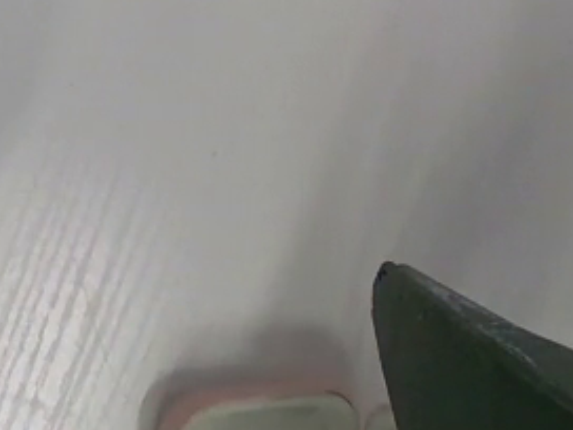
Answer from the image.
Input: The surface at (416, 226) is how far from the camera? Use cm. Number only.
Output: 30.1
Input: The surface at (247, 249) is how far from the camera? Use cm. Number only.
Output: 26.3
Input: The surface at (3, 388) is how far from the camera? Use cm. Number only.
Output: 22.4
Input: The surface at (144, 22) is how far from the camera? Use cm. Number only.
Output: 23.1
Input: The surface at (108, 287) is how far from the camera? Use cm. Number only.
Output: 23.7
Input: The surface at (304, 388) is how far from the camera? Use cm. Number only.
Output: 28.2
